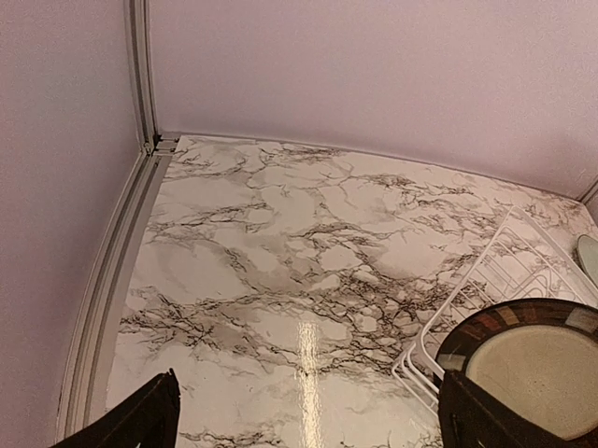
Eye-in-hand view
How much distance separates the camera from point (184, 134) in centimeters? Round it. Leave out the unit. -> 55
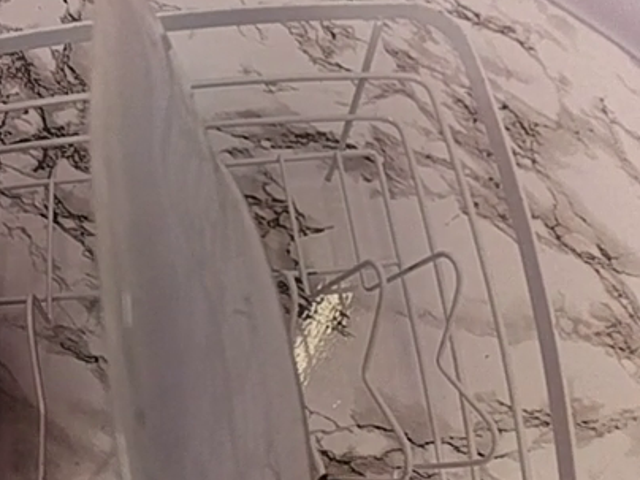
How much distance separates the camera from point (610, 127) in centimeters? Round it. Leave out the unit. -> 36
